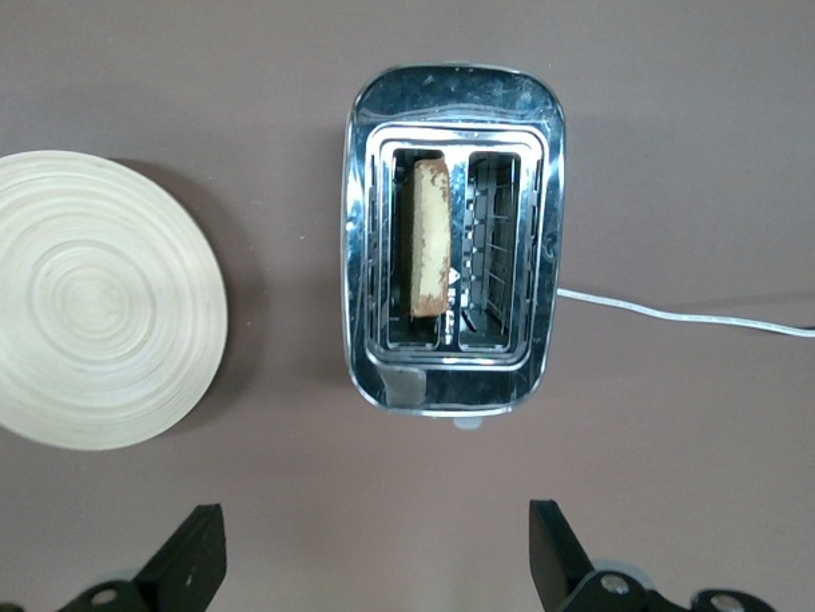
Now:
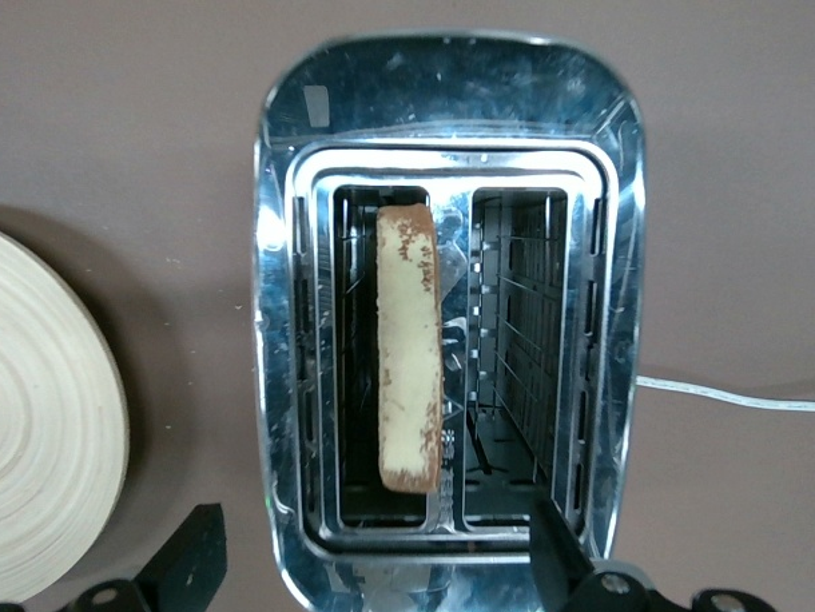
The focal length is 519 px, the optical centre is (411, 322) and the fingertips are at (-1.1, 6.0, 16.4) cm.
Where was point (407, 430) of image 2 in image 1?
[432, 271]
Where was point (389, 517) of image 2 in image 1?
[416, 343]
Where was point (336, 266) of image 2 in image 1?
[392, 194]
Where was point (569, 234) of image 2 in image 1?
[522, 178]
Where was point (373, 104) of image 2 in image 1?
[416, 103]
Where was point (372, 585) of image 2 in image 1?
[405, 382]
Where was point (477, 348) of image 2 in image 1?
[470, 260]
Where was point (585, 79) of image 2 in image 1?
[532, 92]
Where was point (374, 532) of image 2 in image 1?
[408, 350]
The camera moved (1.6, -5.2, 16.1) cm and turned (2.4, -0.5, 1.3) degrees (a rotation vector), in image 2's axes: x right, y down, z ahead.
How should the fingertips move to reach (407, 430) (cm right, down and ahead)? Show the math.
Match in image 1: (432, 271)
Lens distortion: small
Corrected for the turn = (432, 271) rotated by (-2.4, 0.5, -1.3) degrees = (436, 292)
Disparity in y = 292 - 430 = -138 px
Pixels from centre = 292 - 322 = -30 px
Depth = (focal length * move down - pixels from centre * move ahead) / disparity = (519 * (-5.2) - (-30) * 16.1) / (-138) = (-2698.8 - (-483)) / (-138) = -2215.8 / (-138) = 16.1 cm
Right of the camera = (x - centre x) * depth / focal length = (407 - 411) * 16.1 / 519 = -0.1 cm
Down from the camera = (y - centre y) * depth / focal length = (430 - 322) * 16.1 / 519 = 3.4 cm
From the fingertips = (right, down, depth) - fingertips = (-0.1, 3.4, 16.1) - (-1.1, 6.0, 16.4) = (1.0, -2.6, -0.3) cm
Between the fingers? no
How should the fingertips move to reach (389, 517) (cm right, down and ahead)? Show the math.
Match in image 1: (416, 343)
Lens distortion: small
Corrected for the turn = (416, 343) rotated by (-2.4, 0.5, -1.3) degrees = (421, 365)
Disparity in y = 365 - 517 = -152 px
Pixels from centre = 365 - 322 = 43 px
Depth = (focal length * move down - pixels from centre * move ahead) / disparity = (519 * (-5.2) - 43 * 16.1) / (-152) = (-2698.8 - 692.3) / (-152) = -3391.1 / (-152) = 22.3 cm
Right of the camera = (x - centre x) * depth / focal length = (389 - 411) * 22.3 / 519 = -0.9 cm
Down from the camera = (y - centre y) * depth / focal length = (517 - 322) * 22.3 / 519 = 8.4 cm
From the fingertips = (right, down, depth) - fingertips = (-0.9, 8.4, 22.3) - (-1.1, 6.0, 16.4) = (0.2, 2.4, 5.9) cm
Between the fingers? no
